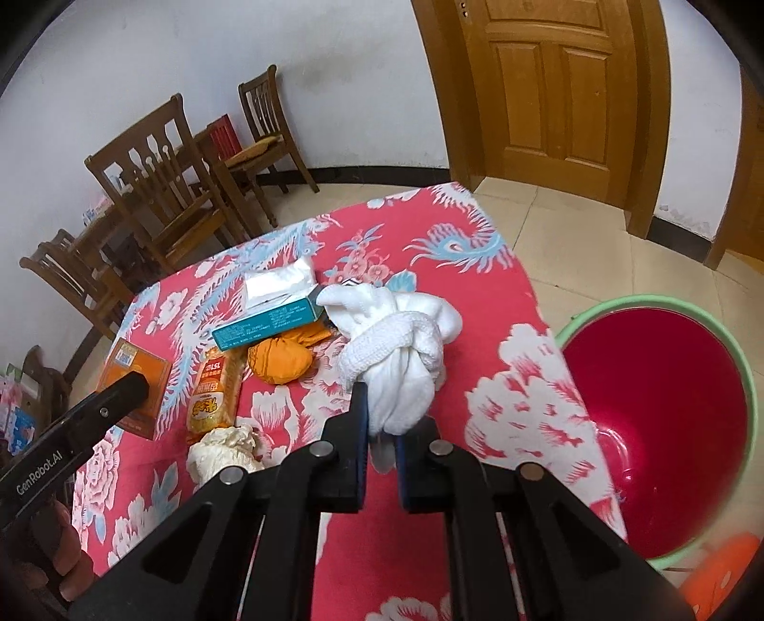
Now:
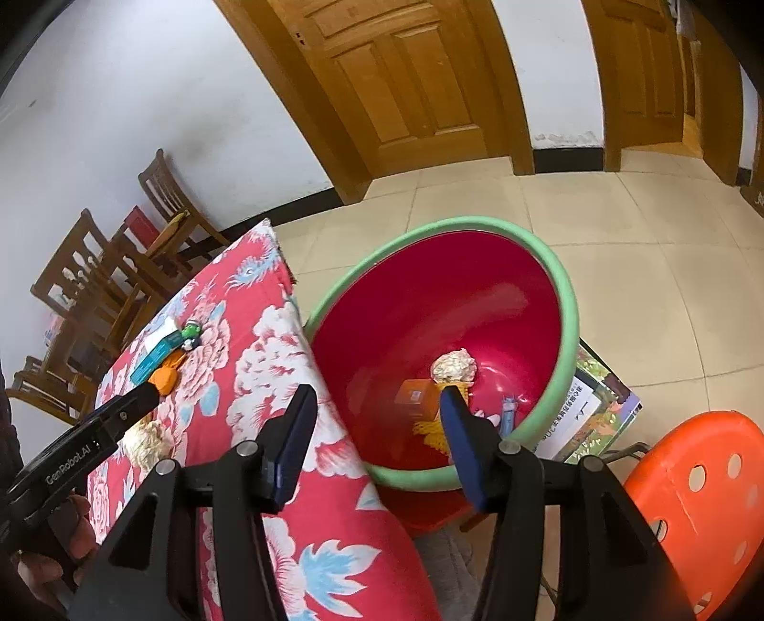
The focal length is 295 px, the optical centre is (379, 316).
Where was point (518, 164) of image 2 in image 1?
[634, 223]
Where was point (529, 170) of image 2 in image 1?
[642, 234]
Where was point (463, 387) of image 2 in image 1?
hidden
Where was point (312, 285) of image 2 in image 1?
hidden
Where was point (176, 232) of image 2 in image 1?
[264, 154]
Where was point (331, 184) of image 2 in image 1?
[447, 165]
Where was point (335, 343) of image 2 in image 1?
hidden
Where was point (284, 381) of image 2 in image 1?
[568, 454]
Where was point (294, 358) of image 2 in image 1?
[580, 425]
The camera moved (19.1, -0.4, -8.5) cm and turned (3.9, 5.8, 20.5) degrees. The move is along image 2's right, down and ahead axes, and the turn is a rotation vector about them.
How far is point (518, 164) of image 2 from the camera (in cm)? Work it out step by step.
Match in image 1: (634, 223)
Lens distortion: too large to triangulate
Estimated depth ~ 107.3 cm
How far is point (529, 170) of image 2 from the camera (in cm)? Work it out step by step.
Match in image 1: (642, 234)
Lens distortion: too large to triangulate
Estimated depth ~ 106.7 cm
